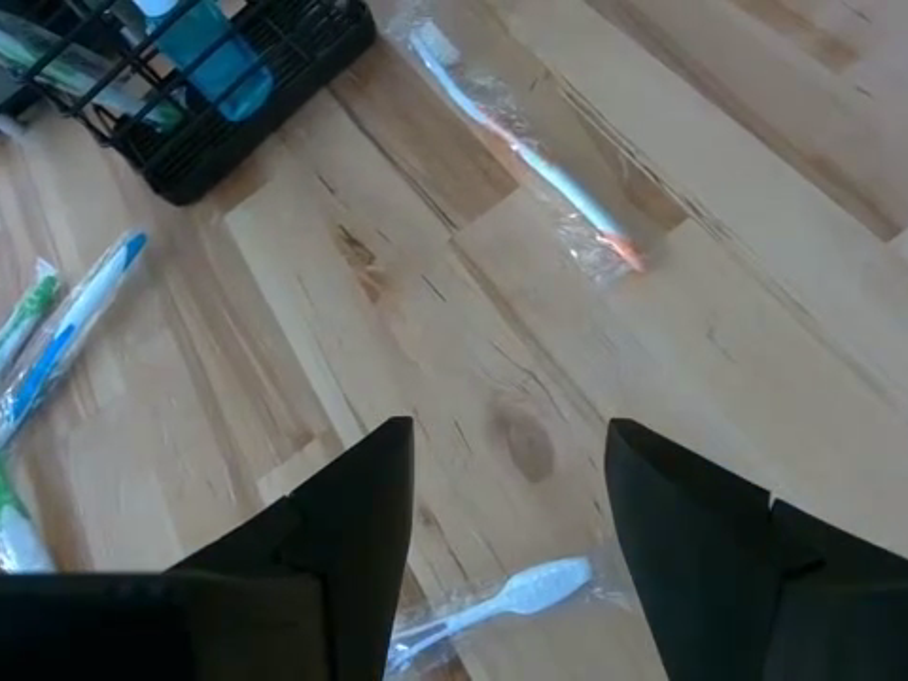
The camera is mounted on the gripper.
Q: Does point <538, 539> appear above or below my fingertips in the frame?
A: below
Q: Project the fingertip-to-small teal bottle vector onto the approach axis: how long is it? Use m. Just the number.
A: 0.241
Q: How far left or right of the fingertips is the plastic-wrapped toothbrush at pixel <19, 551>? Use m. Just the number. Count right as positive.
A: -0.219
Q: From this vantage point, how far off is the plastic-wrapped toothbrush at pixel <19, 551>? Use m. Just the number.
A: 0.283
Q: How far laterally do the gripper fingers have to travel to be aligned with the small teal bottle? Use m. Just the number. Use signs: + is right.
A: -0.130
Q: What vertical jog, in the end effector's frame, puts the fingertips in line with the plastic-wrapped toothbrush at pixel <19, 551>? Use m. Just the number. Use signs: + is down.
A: 0.131
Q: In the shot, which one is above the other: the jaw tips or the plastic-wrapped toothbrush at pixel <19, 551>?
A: the jaw tips
